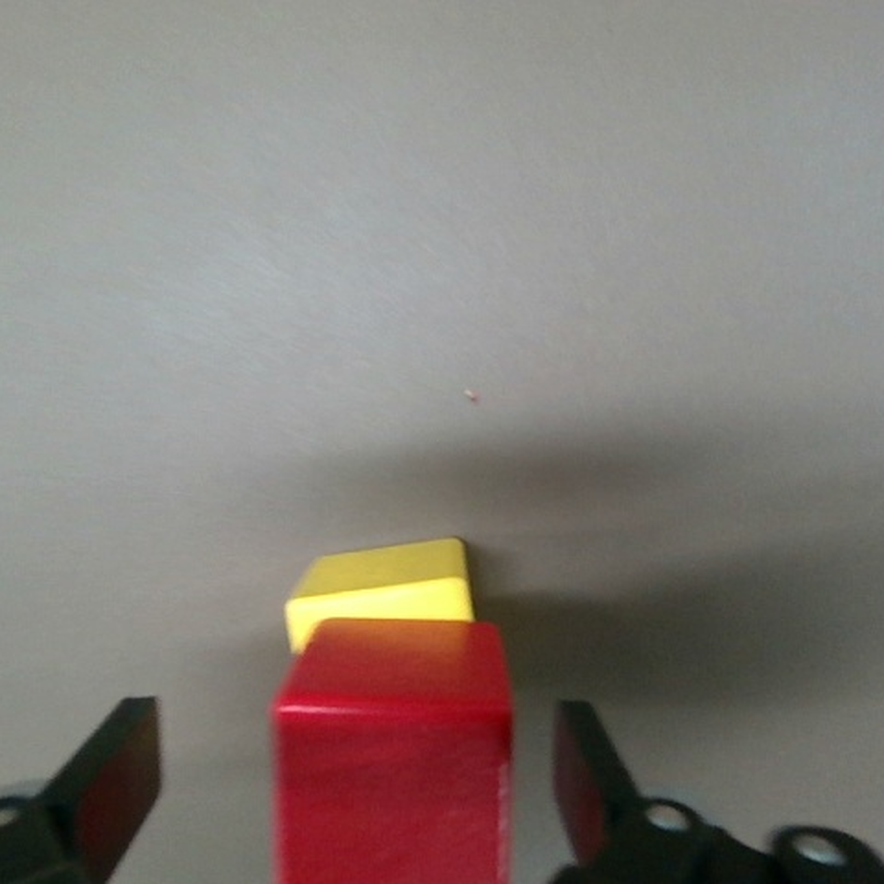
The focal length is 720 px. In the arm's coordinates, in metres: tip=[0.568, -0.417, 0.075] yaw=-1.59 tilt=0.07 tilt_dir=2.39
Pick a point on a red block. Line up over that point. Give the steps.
Red block: at (395, 746)
Where the gripper would land: (358, 719)
Gap right in the picture: about 0.010 m
Gap up in the picture: about 0.004 m
Picture right, in the arm's axes = (cos(yaw), sin(yaw)) = (cos(-1.59), sin(-1.59)) = (-0.019, -1.000)
Picture up, in the arm's axes = (-sin(yaw), cos(yaw)) = (1.000, -0.019)
Move = gap right * picture right + gap up * picture up = 0.010 * (-0.019, -1.000) + 0.004 * (1.000, -0.019) = (0.004, -0.010) m
New position = tip + move = (0.568, -0.417) + (0.004, -0.010) = (0.572, -0.427) m
Distance to move = sqrt(0.004^2 + (-0.010)^2) = 0.011 m
Lined up to begin with (within 0.02 m)? 0.011 < 0.02, so yes
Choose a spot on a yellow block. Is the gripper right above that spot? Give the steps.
Yellow block: at (383, 586)
Where the gripper would land: (358, 719)
Gap right in the picture: about 0.003 m
Gap up in the picture: about 0.018 m
Picture right, in the arm's axes = (cos(yaw), sin(yaw)) = (cos(-1.59), sin(-1.59)) = (-0.019, -1.000)
Picture up, in the arm's axes = (-sin(yaw), cos(yaw)) = (1.000, -0.019)
Move = gap right * picture right + gap up * picture up = 0.003 * (-0.019, -1.000) + 0.018 * (1.000, -0.019) = (0.018, -0.003) m
New position = tip + move = (0.568, -0.417) + (0.018, -0.003) = (0.586, -0.420) m
Distance to move = sqrt(0.018^2 + (-0.003)^2) = 0.018 m
Lined up (within 0.02 m)? 0.018 < 0.02, so yes
